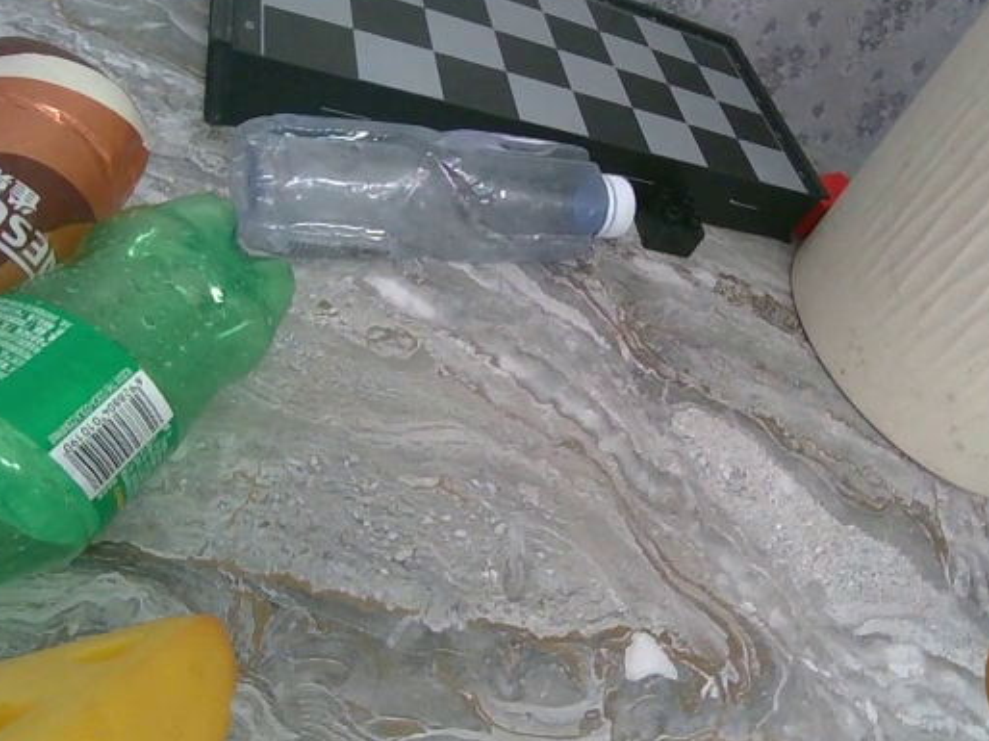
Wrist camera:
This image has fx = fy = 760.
If the aim is to nudge the brown-labelled bottle at (39, 149) so it ends up nearer the white cap at (620, 206), should the gripper contact the brown-labelled bottle at (39, 149) on its left or right side from the camera's perspective?
[a] left [b] right
[a]
If the gripper is at the image centre, which way, left or right, must it move in the image to get away from the brown-labelled bottle at (39, 149)?
[a] right [b] left
[a]
Is `depth(the brown-labelled bottle at (39, 149)) - depth(the white cap at (620, 206))` positive or negative?
[a] positive [b] negative
[b]
To bring the camera into contact with one of the white cap at (620, 206) or the green bottle at (106, 374), which needs more travel?
[a] the white cap [b] the green bottle
[a]
Measuring distance in pixels from the image's bottom edge, which of the white cap at (620, 206) or the green bottle at (106, 374) is farther?
[a] the green bottle [b] the white cap
[b]
Suppose I rotate this shot 90° clockwise to make it portrait. Will the white cap at (620, 206) sit lower or higher in the frame than the green bottle at (106, 374)?
[a] lower [b] higher
[a]
